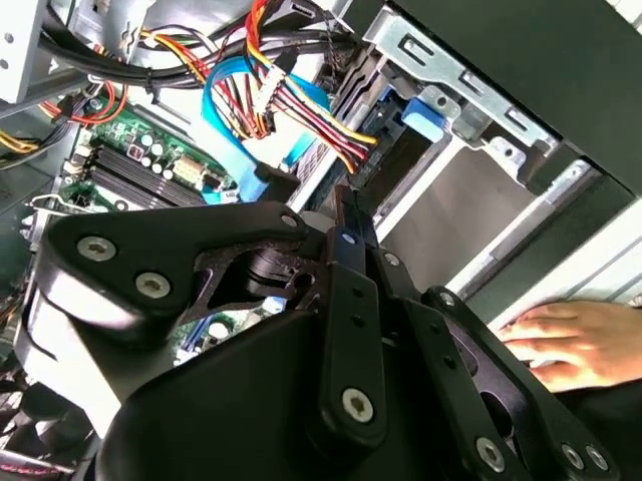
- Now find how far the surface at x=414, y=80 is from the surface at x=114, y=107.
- 0.231 m
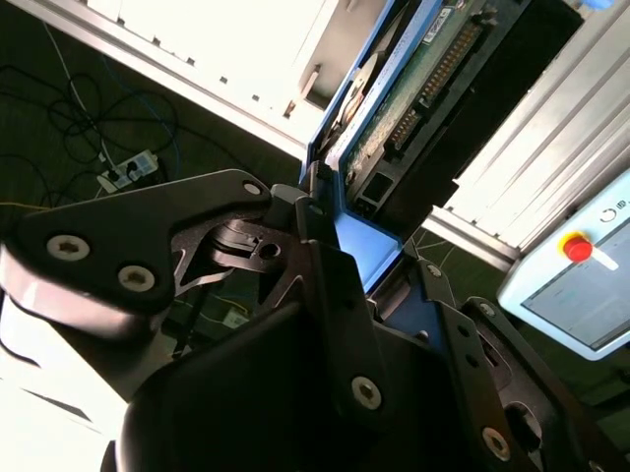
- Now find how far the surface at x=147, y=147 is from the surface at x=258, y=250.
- 1.380 m
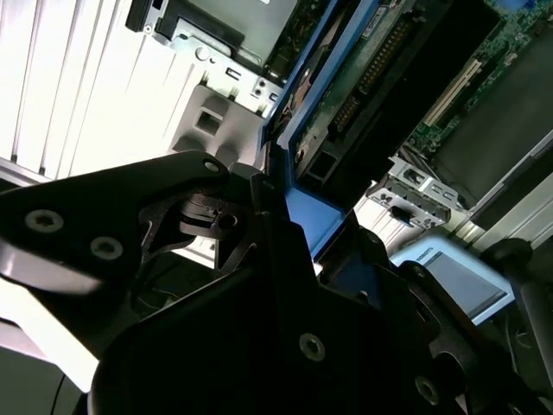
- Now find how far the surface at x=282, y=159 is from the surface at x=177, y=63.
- 0.327 m
